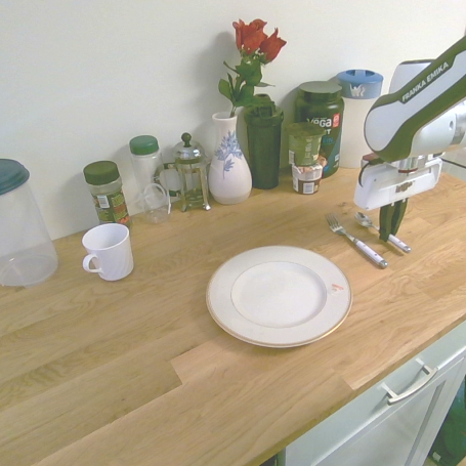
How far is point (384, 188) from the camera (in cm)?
74.9
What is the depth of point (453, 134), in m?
0.60
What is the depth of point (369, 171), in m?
0.73
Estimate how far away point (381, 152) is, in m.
0.60
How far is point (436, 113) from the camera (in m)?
0.51
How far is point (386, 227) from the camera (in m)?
0.83
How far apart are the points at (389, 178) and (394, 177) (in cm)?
1.6
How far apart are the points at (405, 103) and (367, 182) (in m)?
0.20
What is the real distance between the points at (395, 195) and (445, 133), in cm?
19.6
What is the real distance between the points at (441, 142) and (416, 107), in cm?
10.2
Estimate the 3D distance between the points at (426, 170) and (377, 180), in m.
0.13
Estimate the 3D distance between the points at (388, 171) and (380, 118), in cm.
16.7
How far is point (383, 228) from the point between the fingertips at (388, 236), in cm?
2.7
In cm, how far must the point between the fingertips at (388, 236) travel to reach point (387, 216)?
6.4
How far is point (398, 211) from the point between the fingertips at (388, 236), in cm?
6.4
